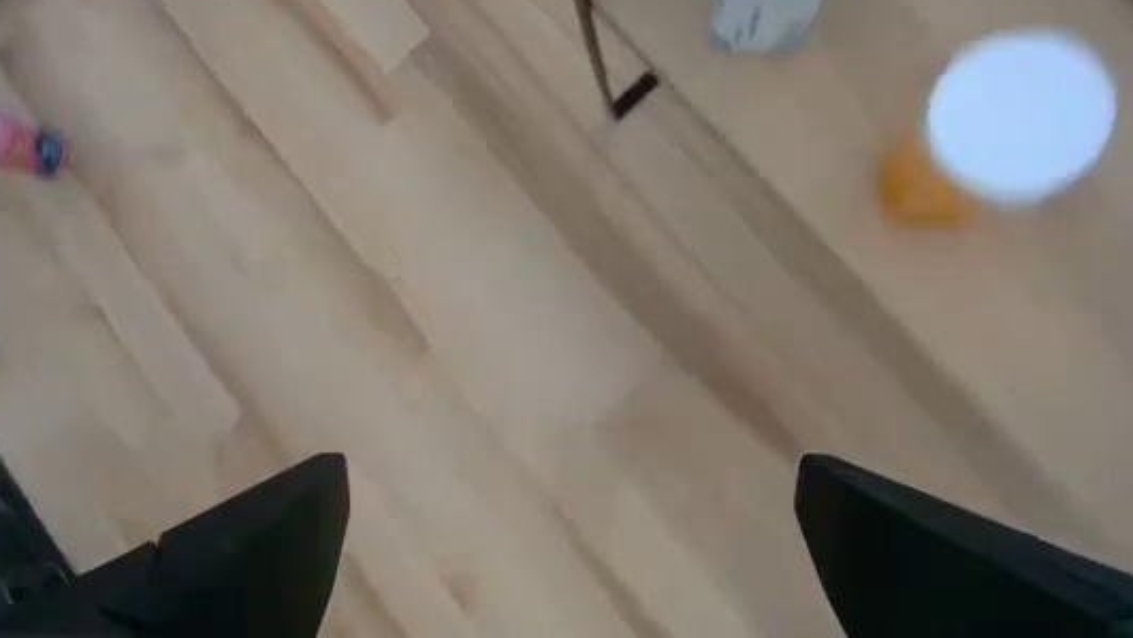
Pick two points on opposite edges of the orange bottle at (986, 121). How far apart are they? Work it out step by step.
Actual size ≈ 4.7 cm
Endpoints: (954, 57), (1028, 206)
Apparent size = √((1028 - 954)² + (206 - 57)²) = 166 px
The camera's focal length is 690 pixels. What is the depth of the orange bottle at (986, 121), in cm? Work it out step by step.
Depth = focal length · actual size / apparent size = 690 · 4.7 / 166 = 19.5 cm
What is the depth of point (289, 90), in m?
0.487
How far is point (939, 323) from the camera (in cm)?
25.4
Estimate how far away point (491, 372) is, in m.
0.447
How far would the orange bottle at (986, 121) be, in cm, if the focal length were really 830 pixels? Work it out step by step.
Depth = focal length · actual size / apparent size = 830 · 4.7 / 166 = 23.5 cm
